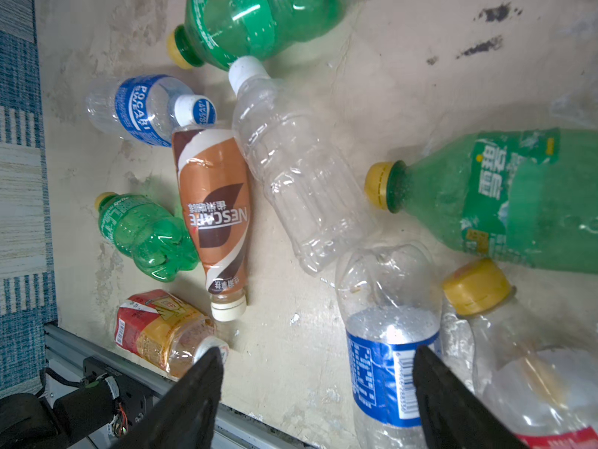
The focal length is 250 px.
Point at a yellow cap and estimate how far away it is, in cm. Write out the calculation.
Pixel: (476, 287)
Edges: (451, 303), (501, 271)
Size in pixels = sqrt((501 - 451)^2 + (303 - 271)^2) = 59 px
Physical size ≈ 2.9 cm
Depth = focal length * physical size / size in pixels = 250 * 2.9 / 59 = 12.3 cm
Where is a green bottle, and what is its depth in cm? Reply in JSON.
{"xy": [566, 200], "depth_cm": 9.7}
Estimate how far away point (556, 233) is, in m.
0.10
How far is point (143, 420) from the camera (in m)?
0.06
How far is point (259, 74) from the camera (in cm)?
18.7
